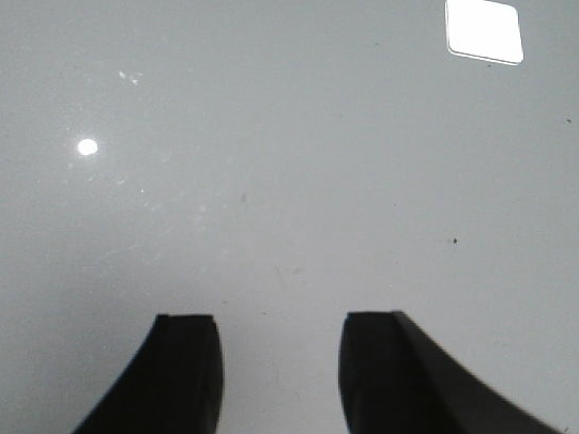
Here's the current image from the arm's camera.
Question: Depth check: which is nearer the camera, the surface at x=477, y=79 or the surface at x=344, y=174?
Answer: the surface at x=344, y=174

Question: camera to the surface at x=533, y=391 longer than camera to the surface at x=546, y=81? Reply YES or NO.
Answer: NO

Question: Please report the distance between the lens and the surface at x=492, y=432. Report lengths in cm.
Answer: about 6.9 centimeters

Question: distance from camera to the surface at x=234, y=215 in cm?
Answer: about 35.4 centimeters

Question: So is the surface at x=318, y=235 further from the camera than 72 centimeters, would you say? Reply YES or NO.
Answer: NO

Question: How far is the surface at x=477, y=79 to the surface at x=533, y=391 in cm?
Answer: about 24.8 centimeters

